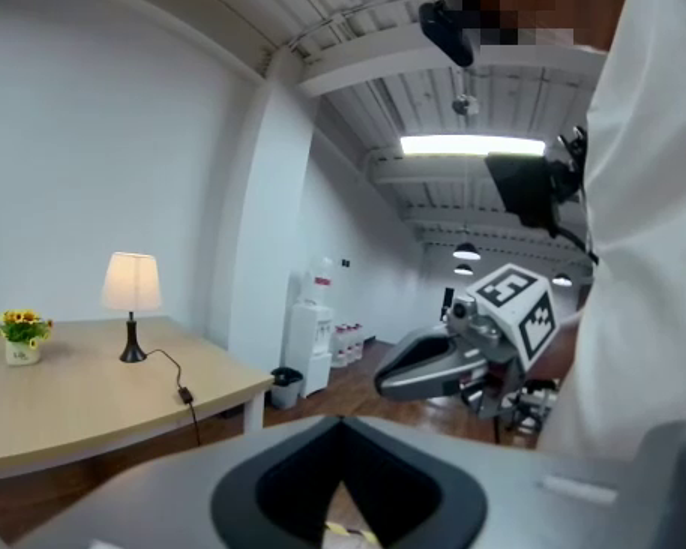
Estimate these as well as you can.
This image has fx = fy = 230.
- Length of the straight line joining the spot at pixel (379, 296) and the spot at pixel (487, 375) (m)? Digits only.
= 3.89
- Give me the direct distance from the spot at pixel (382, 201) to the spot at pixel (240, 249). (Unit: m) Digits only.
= 2.95
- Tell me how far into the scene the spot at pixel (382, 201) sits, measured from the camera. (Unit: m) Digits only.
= 3.78
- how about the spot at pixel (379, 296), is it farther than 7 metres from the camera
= No
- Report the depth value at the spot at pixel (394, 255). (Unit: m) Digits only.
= 4.50
